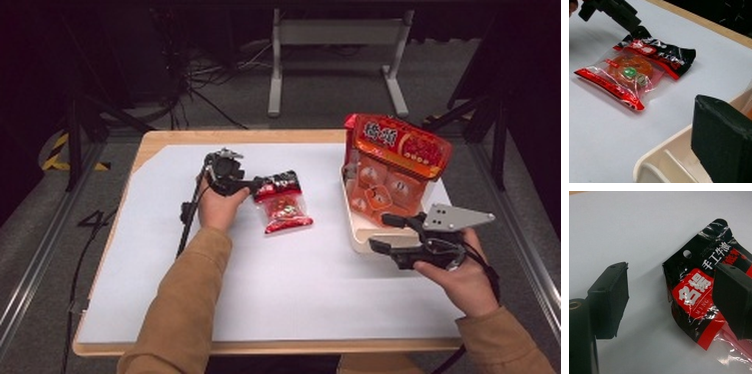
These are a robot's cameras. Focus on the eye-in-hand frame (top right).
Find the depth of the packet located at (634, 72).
32.0 centimeters
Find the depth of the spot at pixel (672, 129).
28.3 centimeters
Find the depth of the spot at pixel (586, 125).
26.6 centimeters
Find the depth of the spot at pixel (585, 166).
22.6 centimeters
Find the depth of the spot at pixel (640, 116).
29.1 centimeters
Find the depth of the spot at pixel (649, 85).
32.4 centimeters
